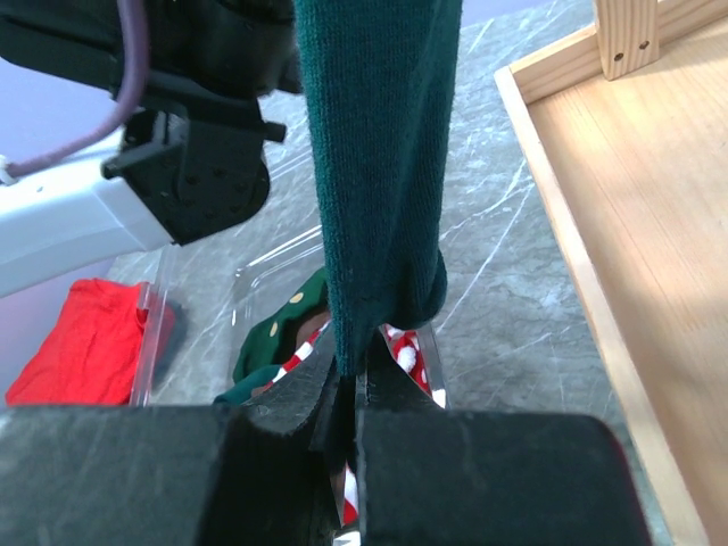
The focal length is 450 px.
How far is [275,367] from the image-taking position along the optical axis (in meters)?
0.425

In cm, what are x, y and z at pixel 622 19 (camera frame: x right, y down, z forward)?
(21.9, -22.1, 38.8)

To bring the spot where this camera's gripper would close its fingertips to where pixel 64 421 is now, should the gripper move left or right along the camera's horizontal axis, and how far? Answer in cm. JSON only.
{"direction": "left", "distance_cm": 1.8}

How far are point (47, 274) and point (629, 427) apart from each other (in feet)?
1.096

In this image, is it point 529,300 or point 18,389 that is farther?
point 18,389

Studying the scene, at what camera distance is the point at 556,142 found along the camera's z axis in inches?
16.99

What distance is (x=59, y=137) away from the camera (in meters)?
0.776

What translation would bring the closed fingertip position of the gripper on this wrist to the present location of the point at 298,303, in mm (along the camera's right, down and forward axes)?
(-70, 14, 301)

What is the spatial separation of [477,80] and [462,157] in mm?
125

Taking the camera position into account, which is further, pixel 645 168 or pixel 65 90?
pixel 65 90

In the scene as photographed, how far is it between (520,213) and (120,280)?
67.0cm

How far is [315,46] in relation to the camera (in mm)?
67

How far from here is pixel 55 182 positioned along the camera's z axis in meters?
0.217

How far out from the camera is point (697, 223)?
33.2 cm

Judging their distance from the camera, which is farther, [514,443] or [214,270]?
[214,270]

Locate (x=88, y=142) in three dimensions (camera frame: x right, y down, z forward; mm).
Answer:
(-147, -66, 228)

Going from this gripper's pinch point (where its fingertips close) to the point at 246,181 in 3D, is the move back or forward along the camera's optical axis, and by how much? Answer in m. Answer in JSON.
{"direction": "forward", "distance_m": 0.075}

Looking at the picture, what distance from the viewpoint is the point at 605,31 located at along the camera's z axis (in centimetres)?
39.6

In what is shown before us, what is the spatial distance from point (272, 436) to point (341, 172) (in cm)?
5.1

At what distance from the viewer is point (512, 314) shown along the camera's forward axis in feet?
1.232

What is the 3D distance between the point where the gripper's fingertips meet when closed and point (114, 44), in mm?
151

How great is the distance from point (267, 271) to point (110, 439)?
1.796ft

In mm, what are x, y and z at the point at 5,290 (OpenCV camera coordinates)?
(-199, 11, 239)

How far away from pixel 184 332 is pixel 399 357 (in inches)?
15.56

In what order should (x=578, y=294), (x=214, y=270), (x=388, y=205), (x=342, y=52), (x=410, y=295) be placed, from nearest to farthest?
(x=342, y=52) < (x=388, y=205) < (x=410, y=295) < (x=578, y=294) < (x=214, y=270)

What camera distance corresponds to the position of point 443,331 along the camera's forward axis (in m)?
0.401

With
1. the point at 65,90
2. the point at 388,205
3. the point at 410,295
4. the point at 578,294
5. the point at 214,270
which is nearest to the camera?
the point at 388,205
